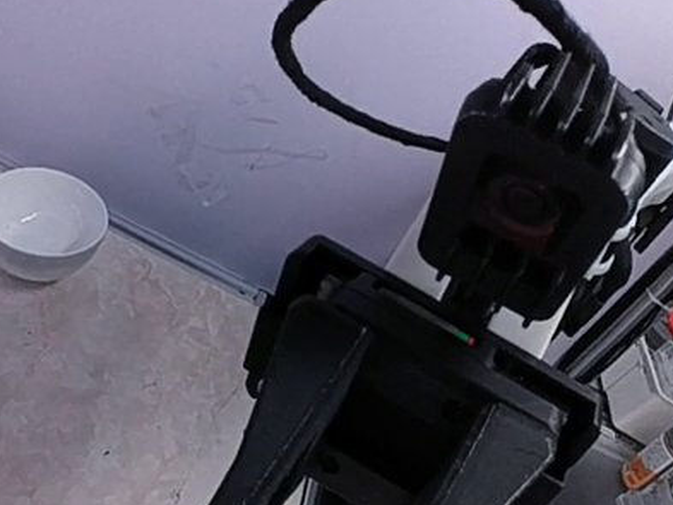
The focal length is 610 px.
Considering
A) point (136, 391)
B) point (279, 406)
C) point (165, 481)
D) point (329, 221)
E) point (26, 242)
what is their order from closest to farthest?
point (279, 406) < point (165, 481) < point (136, 391) < point (26, 242) < point (329, 221)

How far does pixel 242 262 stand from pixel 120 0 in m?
0.327

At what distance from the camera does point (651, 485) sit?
0.665m

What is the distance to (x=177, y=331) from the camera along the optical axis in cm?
54.8

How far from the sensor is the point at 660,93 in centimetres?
52.3

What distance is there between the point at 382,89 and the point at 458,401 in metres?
0.452

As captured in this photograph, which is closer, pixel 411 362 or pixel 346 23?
pixel 411 362

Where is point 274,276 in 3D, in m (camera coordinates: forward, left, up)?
(0.707, 0.072, -0.028)

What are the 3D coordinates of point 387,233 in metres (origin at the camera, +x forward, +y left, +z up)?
(0.655, -0.056, 0.020)

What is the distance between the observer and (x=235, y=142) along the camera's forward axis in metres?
0.623

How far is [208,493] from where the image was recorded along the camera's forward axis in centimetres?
44.0

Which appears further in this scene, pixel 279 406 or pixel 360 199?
pixel 360 199

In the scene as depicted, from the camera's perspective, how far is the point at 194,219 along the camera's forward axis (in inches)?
26.87

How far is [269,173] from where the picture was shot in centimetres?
63.8

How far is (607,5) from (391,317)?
46.4 centimetres

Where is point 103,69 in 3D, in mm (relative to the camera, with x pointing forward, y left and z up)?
(595, 247, 197)

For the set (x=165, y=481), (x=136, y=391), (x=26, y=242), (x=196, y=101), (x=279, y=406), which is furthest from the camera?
(x=196, y=101)

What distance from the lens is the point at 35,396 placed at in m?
0.425

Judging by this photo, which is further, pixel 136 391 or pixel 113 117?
pixel 113 117

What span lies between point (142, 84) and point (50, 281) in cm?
22.8

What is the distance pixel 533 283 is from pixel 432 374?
39mm

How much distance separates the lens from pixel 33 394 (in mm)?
424

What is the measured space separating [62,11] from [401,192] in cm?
41.1
